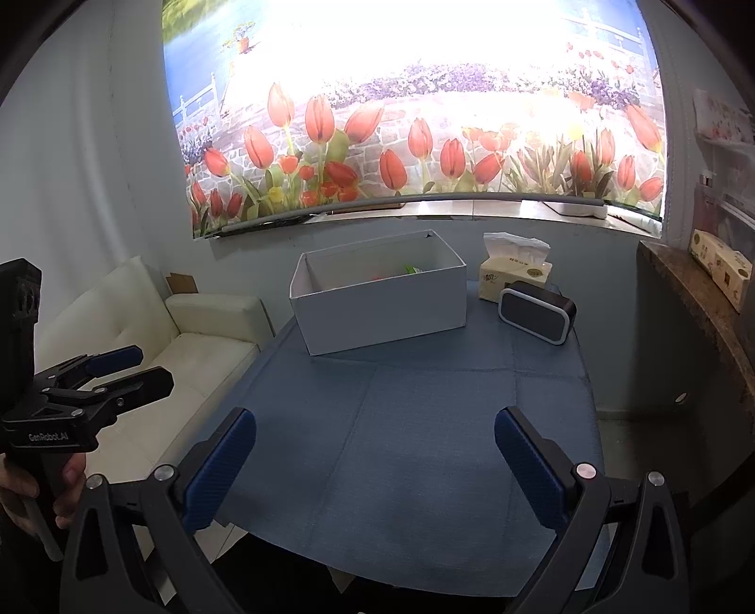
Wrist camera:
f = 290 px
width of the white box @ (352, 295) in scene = 28.0 cm
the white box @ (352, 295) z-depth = 44.4 cm
